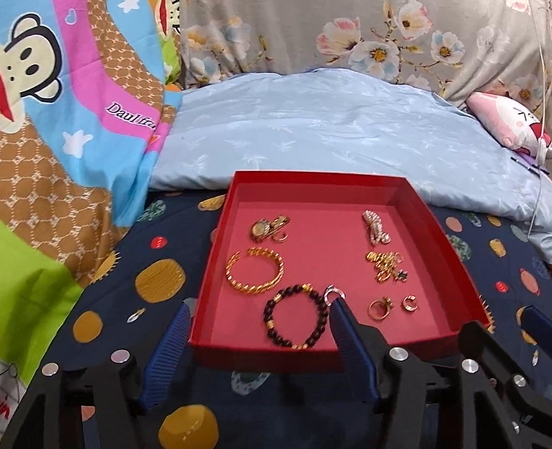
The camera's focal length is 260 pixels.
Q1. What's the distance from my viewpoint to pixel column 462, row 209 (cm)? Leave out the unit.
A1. 36.5

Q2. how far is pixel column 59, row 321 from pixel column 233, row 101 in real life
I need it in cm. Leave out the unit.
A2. 68.0

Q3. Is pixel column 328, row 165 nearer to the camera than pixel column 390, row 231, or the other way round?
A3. pixel column 390, row 231

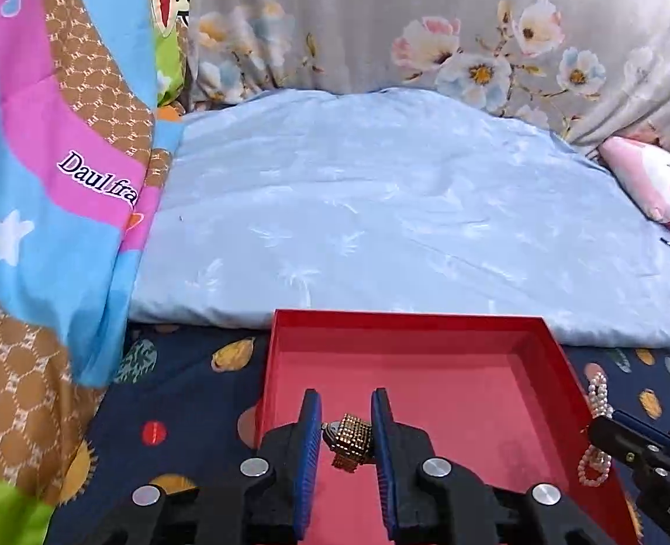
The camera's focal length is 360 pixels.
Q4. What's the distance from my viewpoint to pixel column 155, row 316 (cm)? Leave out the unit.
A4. 29.1

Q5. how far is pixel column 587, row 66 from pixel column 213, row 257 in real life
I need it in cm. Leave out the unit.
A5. 111.7

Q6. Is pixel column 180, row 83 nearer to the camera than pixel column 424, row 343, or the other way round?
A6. pixel column 424, row 343

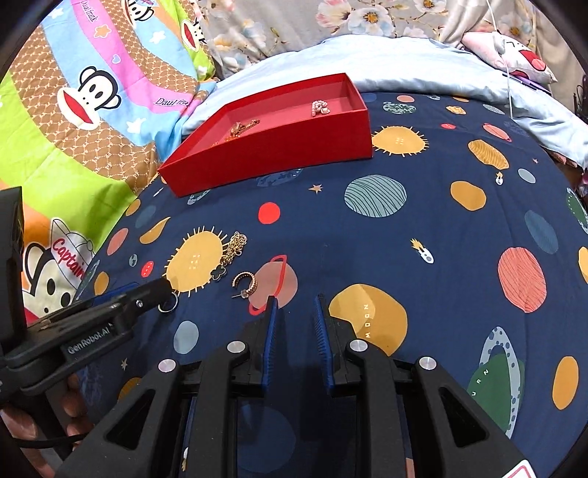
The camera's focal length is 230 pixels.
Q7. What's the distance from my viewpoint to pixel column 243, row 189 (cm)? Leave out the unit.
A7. 22.4

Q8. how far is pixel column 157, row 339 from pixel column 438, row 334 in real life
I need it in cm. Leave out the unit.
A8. 19.1

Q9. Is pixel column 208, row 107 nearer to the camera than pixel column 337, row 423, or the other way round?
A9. pixel column 337, row 423

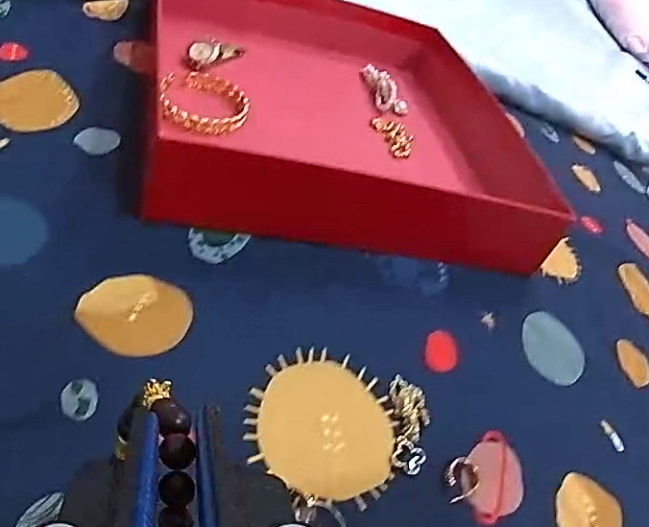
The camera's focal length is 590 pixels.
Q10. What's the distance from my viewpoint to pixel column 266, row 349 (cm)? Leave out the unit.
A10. 24.6

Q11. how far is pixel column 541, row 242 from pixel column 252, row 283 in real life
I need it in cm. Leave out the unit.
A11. 17.8

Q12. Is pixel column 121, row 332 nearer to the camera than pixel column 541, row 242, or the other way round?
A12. pixel column 121, row 332

